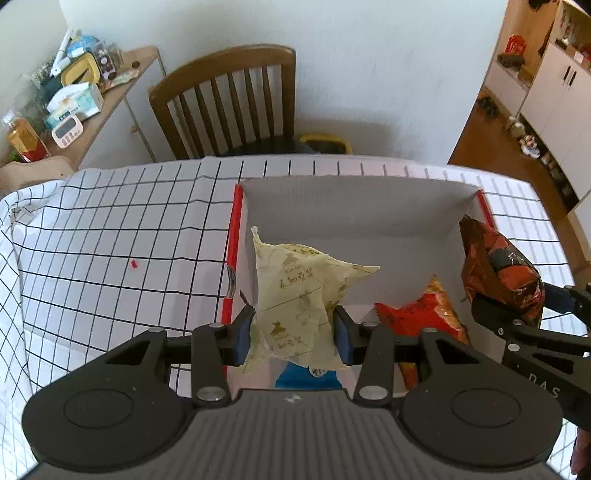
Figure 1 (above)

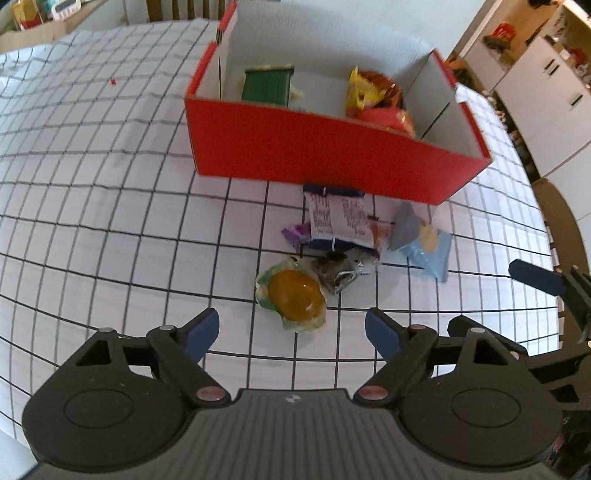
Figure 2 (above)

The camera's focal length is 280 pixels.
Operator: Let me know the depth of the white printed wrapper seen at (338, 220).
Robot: 24.8 centimeters
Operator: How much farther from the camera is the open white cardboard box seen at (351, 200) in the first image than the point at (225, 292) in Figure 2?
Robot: 6.8 centimeters
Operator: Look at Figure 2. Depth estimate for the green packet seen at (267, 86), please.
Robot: 24.8 centimeters
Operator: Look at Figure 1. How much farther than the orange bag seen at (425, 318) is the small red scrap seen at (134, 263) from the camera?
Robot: 10.1 centimeters
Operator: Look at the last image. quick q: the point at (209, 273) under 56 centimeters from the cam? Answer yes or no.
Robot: Yes
